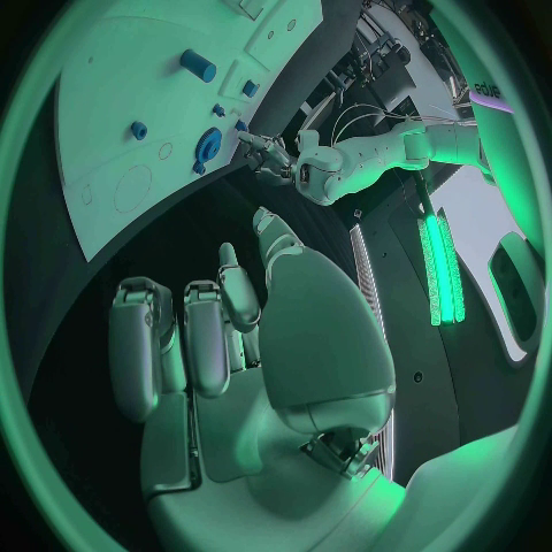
Estimate the real-world distance between point (214, 166) and the gear at (211, 144). Measure in inches. A rough figure will do. Tell me briefly.
Answer: I'd say 5 in.
i need the depth for point (166, 167)
Measure in inches. A rough figure will do. Tell me briefly.
Answer: Depth: 7 in.
What depth does the camera see point (200, 161) at (inches)? A rough figure will do. Tell me briefly.
Answer: Depth: 10 in.
When you look at this photo, can you tell me which of the two, the gear at (211, 144) or point (227, 166), is positioned farther away from the camera that took it? Tell me briefly.
Answer: Point (227, 166) sits farther back.
Depth reading at point (214, 166) (inches)? A rough figure will do. Tell me briefly.
Answer: Approximately 13 in.
I need the actual distance from point (227, 166) to point (409, 240), not the on-screen one. Measure in inches. A rough figure will do. Tell me briefly.
Answer: Close to 87 in.
